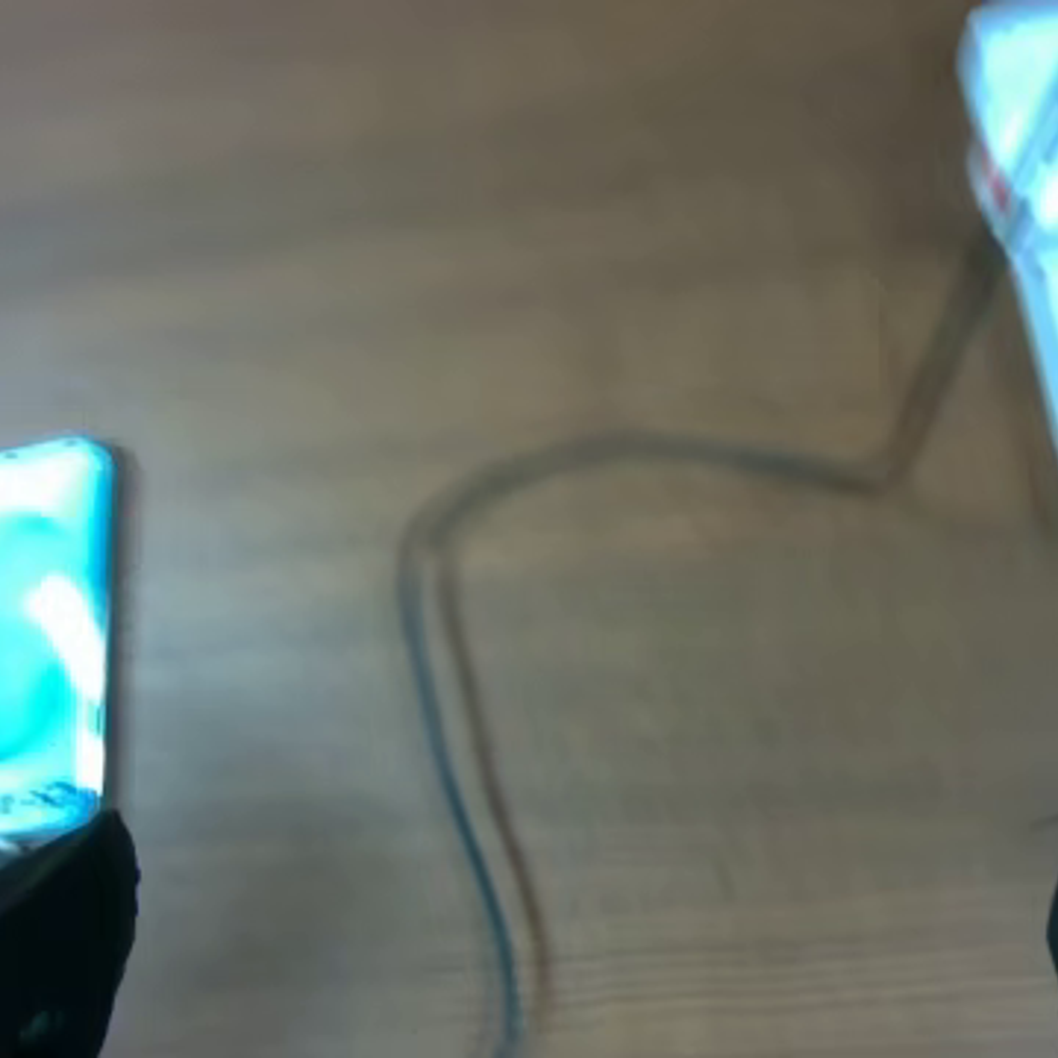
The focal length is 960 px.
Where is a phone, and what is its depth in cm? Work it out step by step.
Pixel: (22, 539)
Opposite edges: (6, 839), (19, 448)
Apparent size = sqrt((19 - 6)**2 + (839 - 448)**2) = 391 px
True size ~ 14.6 cm
Depth = focal length * true size / apparent size = 960 * 14.6 / 391 = 35.8 cm
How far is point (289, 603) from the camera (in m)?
0.344
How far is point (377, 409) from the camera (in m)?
0.365
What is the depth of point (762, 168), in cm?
37.6
